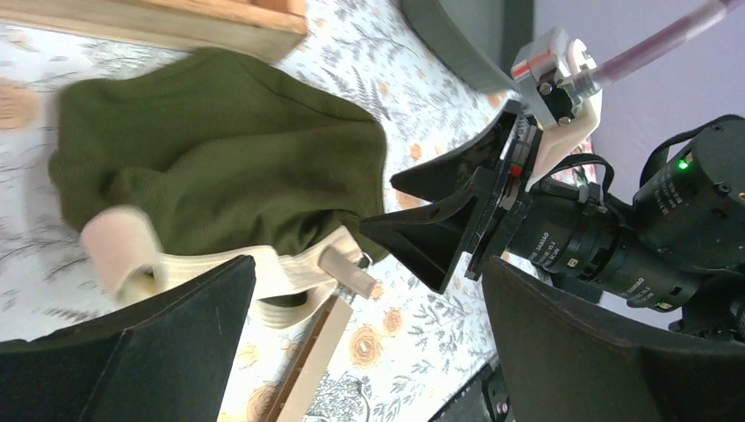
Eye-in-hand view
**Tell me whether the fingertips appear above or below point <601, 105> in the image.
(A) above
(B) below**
(B)

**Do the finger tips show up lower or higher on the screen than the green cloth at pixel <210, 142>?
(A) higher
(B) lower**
(B)

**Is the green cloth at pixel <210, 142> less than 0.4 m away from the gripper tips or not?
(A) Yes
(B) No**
(A)

